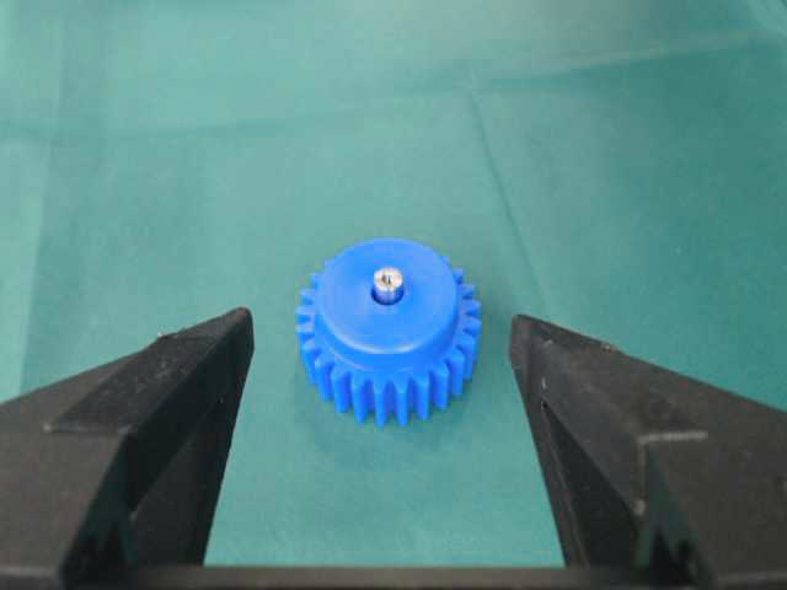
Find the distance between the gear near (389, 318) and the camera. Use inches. Depth: 12.7in.
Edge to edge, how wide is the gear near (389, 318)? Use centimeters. roughly 7.7cm
